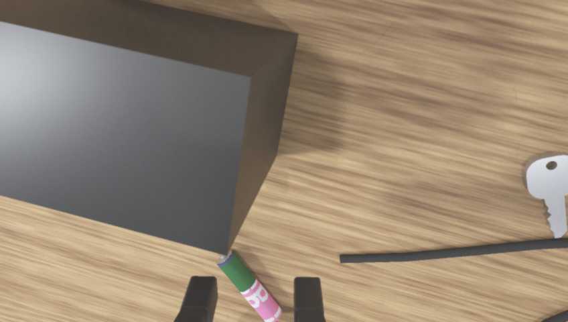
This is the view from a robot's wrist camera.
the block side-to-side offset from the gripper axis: 2.7 cm left
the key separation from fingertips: 12.3 cm
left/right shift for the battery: 0.8 cm left
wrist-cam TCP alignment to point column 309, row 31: 1.9 cm right, then 8.2 cm up
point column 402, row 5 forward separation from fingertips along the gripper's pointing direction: 4.4 cm
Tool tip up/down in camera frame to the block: Up
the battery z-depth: 20.7 cm
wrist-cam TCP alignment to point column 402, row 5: 5.3 cm right, then 9.1 cm up
